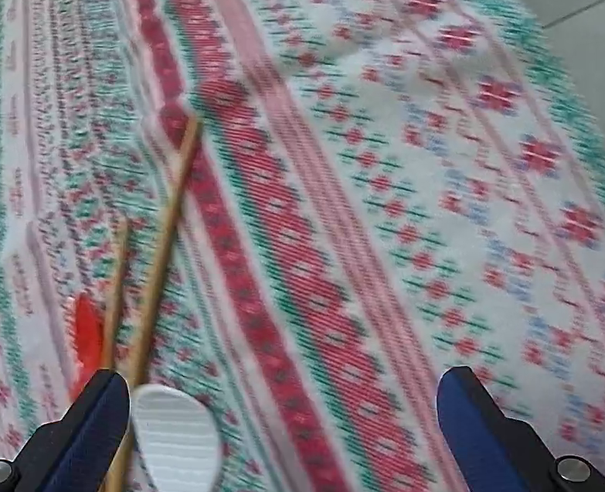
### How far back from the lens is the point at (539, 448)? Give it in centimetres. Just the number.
7.9

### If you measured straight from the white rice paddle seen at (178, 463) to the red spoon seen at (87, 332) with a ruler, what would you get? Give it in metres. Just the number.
0.080

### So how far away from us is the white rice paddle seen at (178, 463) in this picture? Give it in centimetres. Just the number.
18.9

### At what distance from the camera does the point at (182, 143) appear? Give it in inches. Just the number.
8.6

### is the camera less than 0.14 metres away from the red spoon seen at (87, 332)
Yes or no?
No

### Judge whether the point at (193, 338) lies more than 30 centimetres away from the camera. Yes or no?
No

